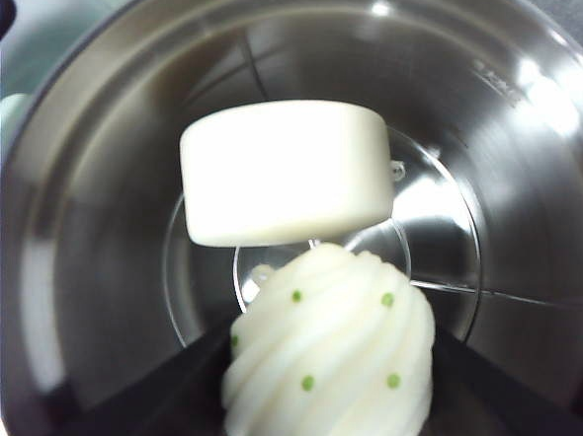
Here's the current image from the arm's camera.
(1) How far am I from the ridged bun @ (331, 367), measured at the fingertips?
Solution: roughly 3.4 centimetres
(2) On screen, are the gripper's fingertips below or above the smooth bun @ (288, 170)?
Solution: Below.
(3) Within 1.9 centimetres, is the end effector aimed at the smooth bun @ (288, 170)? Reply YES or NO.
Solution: NO.
